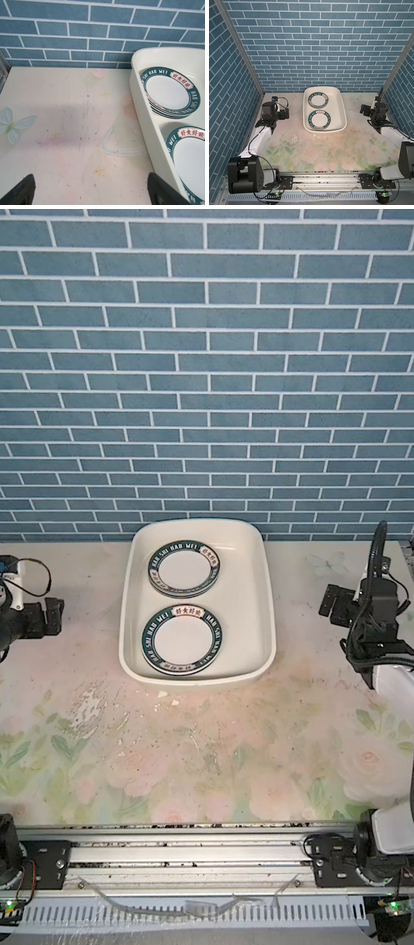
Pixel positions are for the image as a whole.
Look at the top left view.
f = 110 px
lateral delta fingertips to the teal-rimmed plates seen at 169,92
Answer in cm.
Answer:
Maybe 25.7 cm to the right.
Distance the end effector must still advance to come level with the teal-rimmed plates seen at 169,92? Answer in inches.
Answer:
11.5 in more.
